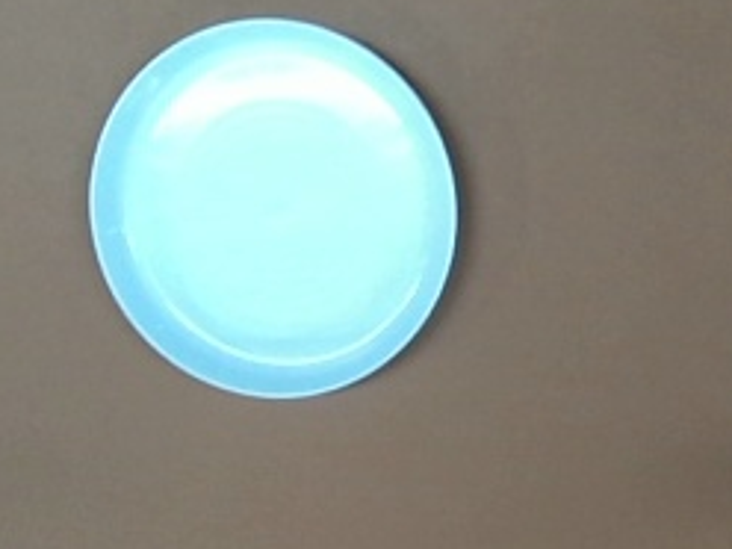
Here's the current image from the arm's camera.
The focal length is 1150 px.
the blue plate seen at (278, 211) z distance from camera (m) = 0.579
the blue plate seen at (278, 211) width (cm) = 18.6
